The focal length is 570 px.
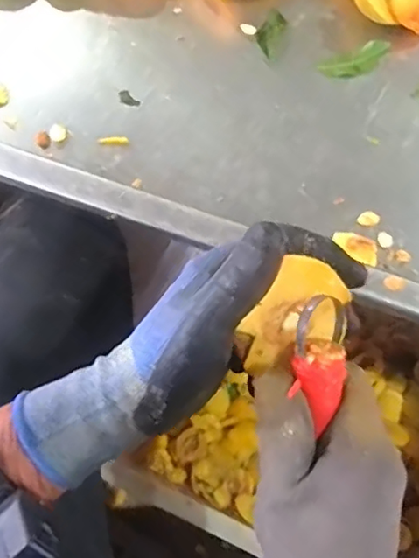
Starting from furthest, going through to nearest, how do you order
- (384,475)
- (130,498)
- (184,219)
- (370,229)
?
(130,498)
(370,229)
(184,219)
(384,475)

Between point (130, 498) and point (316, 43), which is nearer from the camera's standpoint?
point (316, 43)

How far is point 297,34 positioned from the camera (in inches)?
19.59

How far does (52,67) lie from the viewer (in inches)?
19.17

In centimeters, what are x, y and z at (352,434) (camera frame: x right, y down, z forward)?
(6.6, 7.1, 26.4)

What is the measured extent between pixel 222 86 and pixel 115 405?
0.304m

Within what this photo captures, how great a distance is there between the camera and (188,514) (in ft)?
1.569

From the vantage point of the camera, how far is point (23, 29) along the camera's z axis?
0.505 metres

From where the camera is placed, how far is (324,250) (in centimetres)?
28.7

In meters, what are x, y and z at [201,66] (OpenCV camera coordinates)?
(-0.007, -0.183, 0.489)

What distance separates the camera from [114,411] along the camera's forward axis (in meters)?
0.285

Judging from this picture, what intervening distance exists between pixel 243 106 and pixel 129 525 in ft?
1.809

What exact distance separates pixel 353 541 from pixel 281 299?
0.109 m

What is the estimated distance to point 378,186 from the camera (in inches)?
17.51

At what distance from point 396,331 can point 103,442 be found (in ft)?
1.492

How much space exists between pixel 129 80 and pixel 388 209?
9.44 inches

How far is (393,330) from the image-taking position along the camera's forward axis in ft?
2.171

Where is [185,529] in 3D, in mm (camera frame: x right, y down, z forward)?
(-30, 311, 733)

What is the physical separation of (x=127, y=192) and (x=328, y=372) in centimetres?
19.6

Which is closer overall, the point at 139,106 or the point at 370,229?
the point at 370,229

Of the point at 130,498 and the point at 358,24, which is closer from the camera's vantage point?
the point at 358,24

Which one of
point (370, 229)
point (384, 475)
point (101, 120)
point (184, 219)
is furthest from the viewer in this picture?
point (101, 120)

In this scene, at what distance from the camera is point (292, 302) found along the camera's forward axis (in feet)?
0.919
